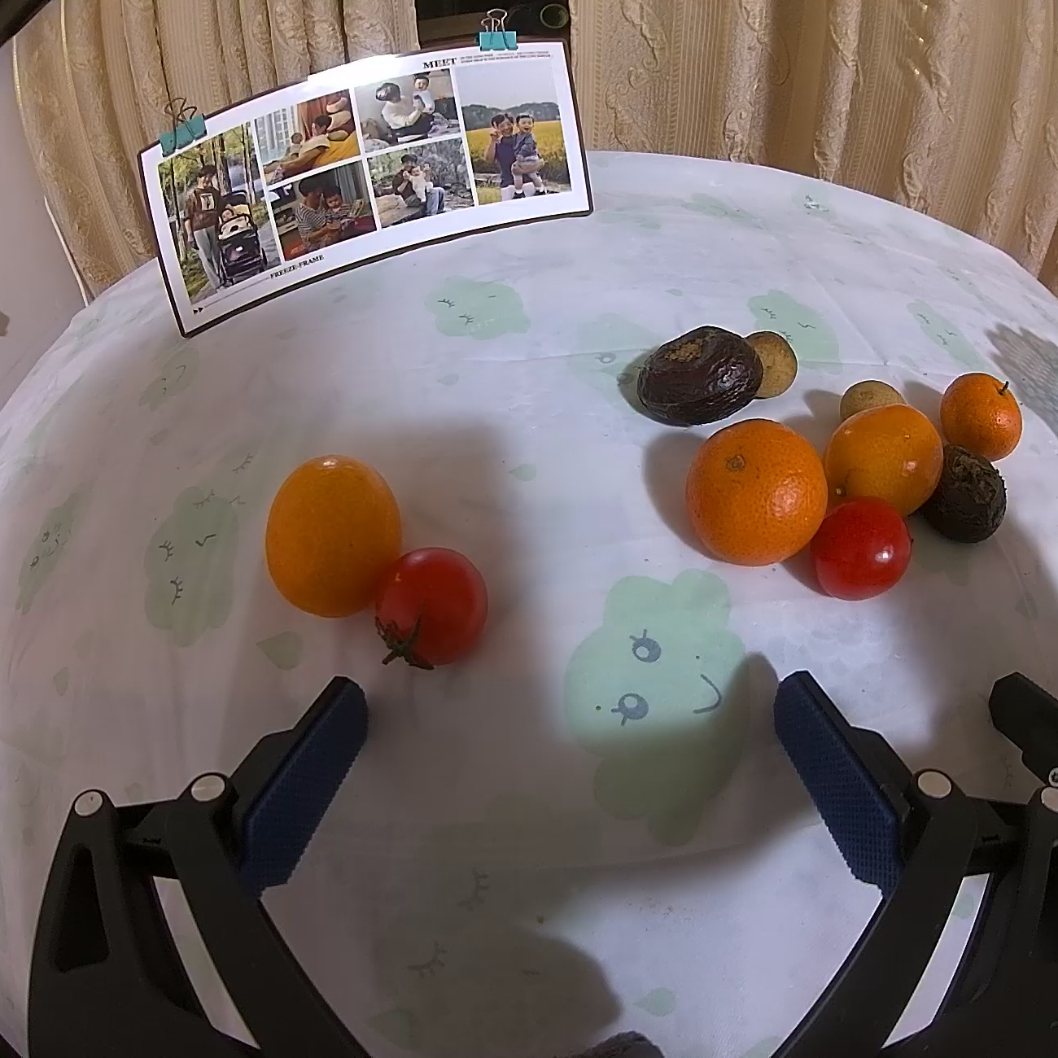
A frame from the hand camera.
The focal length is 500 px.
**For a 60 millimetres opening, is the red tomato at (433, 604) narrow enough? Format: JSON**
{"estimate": true}

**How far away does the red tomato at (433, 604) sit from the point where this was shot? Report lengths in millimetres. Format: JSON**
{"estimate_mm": 105}

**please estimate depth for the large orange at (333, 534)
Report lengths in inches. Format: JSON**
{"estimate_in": 4}

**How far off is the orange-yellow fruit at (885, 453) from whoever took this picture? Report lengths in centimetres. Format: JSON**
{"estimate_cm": 12}

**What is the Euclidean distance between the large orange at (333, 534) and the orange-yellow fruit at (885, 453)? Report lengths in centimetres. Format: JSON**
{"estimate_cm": 15}

